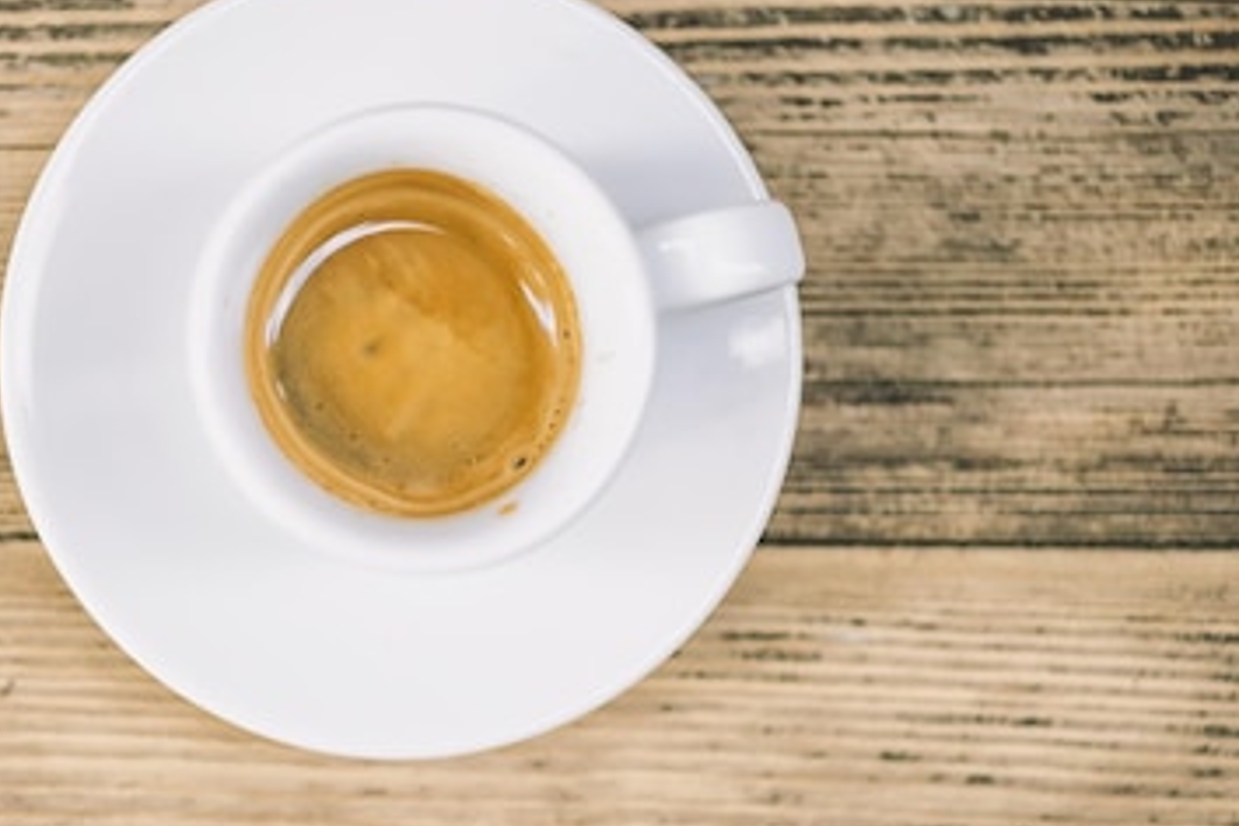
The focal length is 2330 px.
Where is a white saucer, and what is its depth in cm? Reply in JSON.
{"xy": [173, 477], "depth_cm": 35.7}
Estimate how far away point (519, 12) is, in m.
0.354
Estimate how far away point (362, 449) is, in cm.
36.4
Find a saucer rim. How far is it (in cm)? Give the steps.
Position in the image: (40, 271)
Edge pixels: (12, 250), (775, 502)
Apparent size = sqrt((775 - 12)^2 + (502 - 250)^2) = 804 px
Physical size: about 12.1 cm
Distance from the camera = focal length * physical size / apparent size = 2330 * 12.1 / 804 = 35.1 cm
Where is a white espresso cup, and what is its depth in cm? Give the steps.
Position in the image: (589, 274)
Edge pixels: (197, 400), (792, 232)
Apparent size = sqrt((792 - 197)^2 + (400 - 232)^2) = 618 px
Physical size: about 8.7 cm
Distance from the camera = focal length * physical size / apparent size = 2330 * 8.7 / 618 = 32.8 cm
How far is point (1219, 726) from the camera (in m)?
0.393
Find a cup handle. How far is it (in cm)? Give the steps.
Position in the image: (722, 253)
Edge pixels: (645, 267), (799, 243)
Apparent size = sqrt((799 - 645)^2 + (267 - 243)^2) = 156 px
Physical size: about 2.1 cm
Distance from the camera = focal length * physical size / apparent size = 2330 * 2.1 / 156 = 31.4 cm
